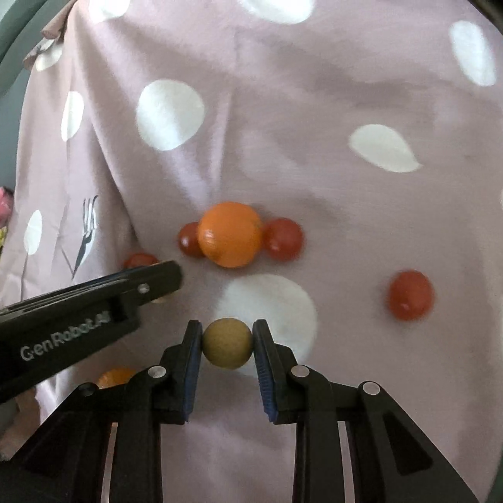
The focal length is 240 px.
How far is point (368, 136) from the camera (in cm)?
16.4
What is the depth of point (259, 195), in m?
0.18
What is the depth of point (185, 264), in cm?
18.7
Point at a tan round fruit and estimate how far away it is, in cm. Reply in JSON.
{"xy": [228, 343], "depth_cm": 10.0}
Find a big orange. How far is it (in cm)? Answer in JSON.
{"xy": [231, 234], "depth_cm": 14.7}
